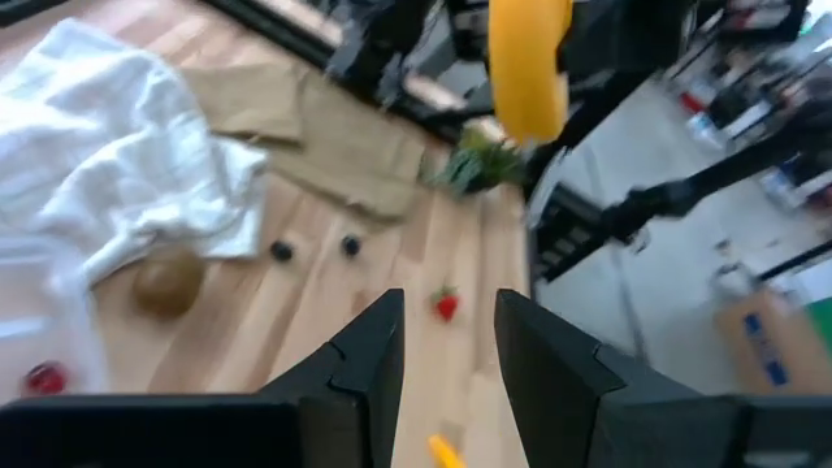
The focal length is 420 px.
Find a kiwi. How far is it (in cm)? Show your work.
Position in the image: (172, 271)
Opposite edges: (156, 315), (180, 245)
Span in pixels = sqrt((180 - 156)^2 + (315 - 245)^2) = 74 px
Actual span: about 6.3 cm
Depth = focal length * actual span / span in pixels = 420 * 6.3 / 74 = 35.8 cm
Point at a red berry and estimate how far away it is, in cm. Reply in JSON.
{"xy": [44, 382], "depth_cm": 30.6}
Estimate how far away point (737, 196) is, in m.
5.257
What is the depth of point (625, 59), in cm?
23.3
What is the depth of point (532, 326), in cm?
8.2
